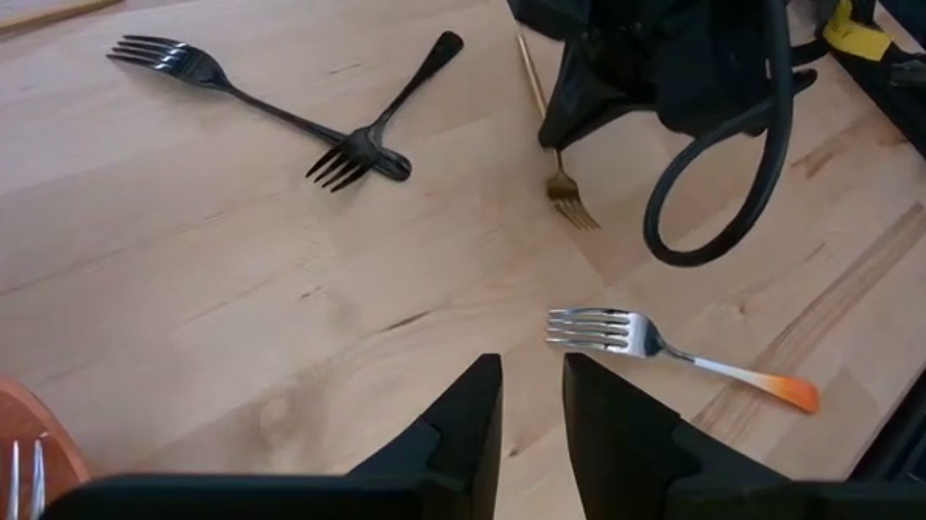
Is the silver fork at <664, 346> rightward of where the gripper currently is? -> yes
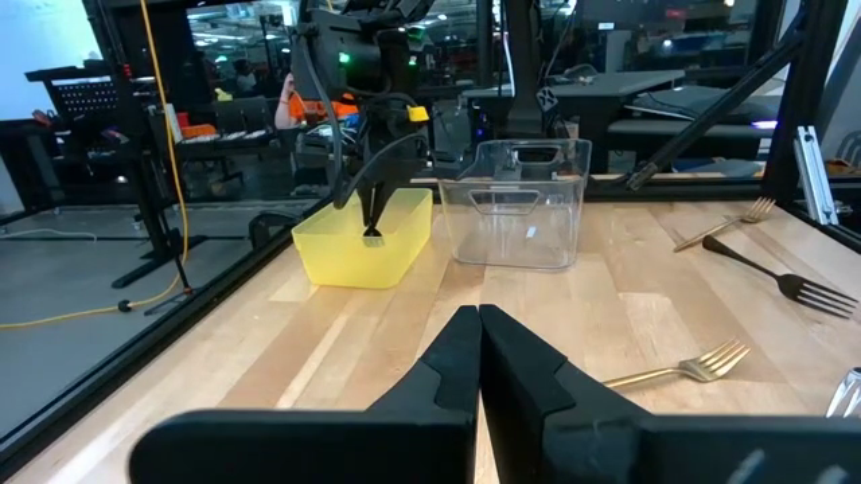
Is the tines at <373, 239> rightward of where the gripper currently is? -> no
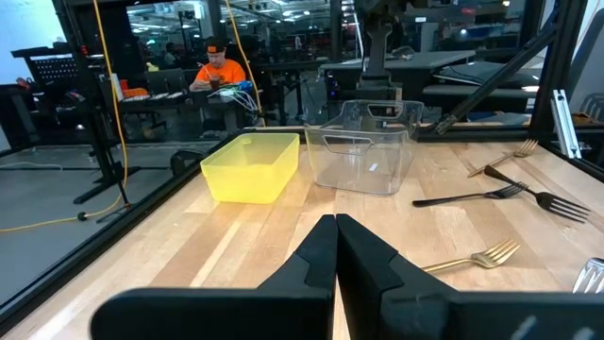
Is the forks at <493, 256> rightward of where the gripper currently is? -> yes
